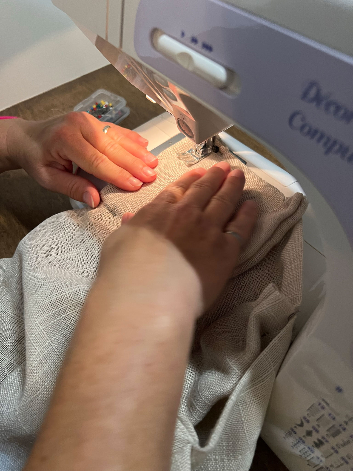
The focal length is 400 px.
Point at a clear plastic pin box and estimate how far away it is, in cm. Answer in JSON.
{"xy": [110, 109], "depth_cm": 41.9}
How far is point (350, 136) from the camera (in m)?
0.133
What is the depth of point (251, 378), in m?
0.200
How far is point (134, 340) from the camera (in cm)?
17.1
